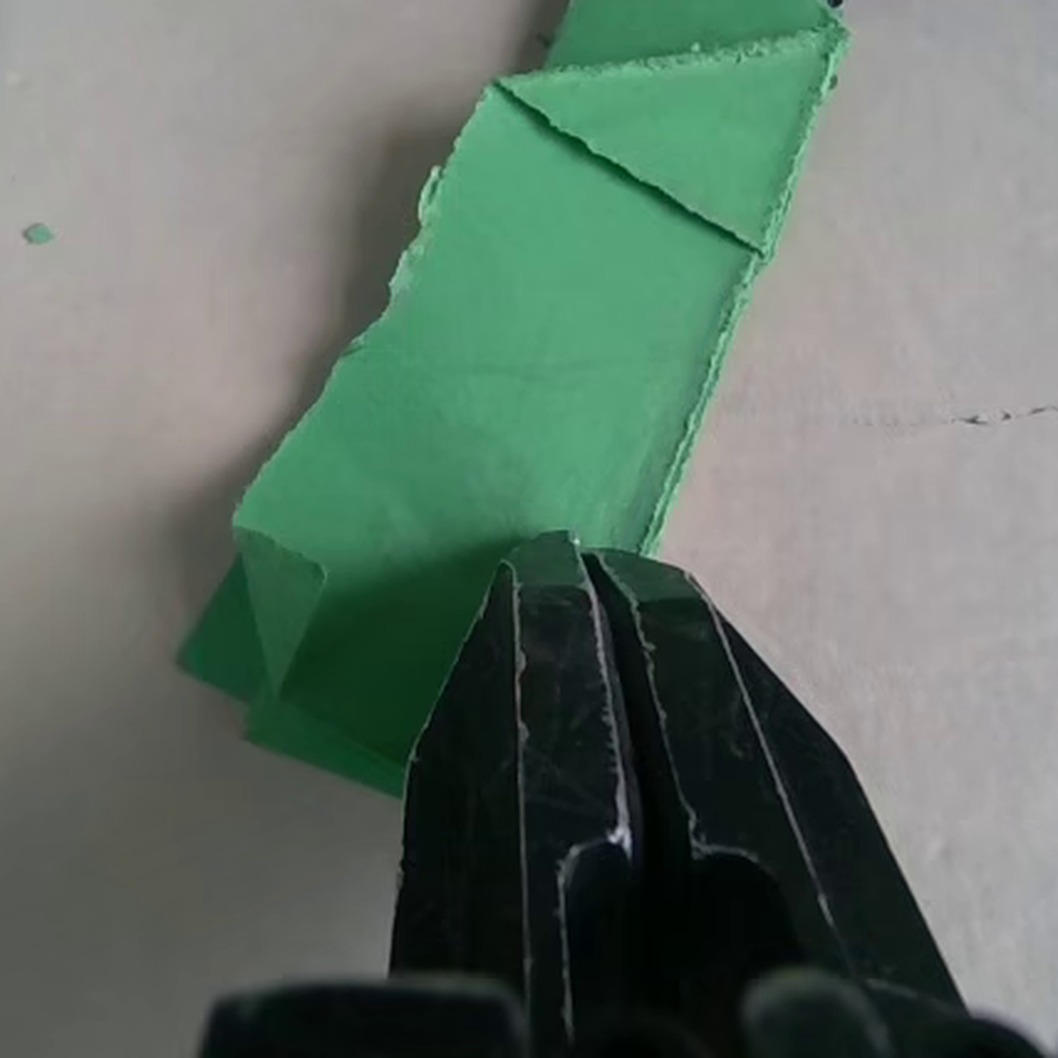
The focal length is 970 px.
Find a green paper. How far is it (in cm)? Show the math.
Location: (529, 387)
Endpoints: (405, 255), (697, 428)
Size in the image = √((697 − 405)² + (428 − 255)²) = 339 px
Actual size ≈ 4.1 cm
Distance = focal length × actual size / size in the image = 970 × 4.1 / 339 = 11.7 cm
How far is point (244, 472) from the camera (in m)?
0.108
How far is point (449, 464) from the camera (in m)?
0.110
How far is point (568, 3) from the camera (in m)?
0.138
